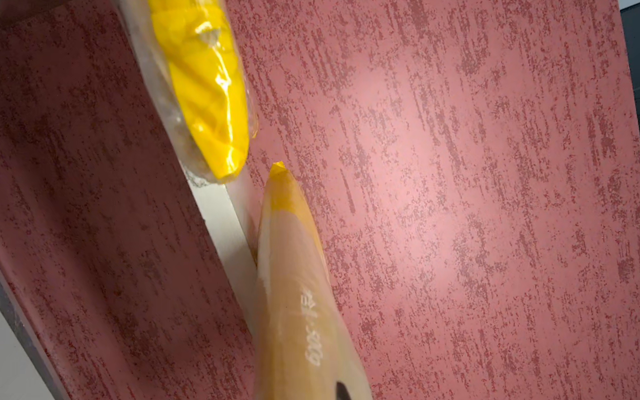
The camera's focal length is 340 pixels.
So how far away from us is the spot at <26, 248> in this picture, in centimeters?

Estimated at 44.7cm.

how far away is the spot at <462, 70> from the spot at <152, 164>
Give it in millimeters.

I'd say 452mm.

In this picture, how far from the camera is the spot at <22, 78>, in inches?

About 16.5in from the camera.

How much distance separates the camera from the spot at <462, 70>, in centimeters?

51.1cm from the camera.

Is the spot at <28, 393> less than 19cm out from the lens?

no

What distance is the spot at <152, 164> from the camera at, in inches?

Maybe 18.1in.

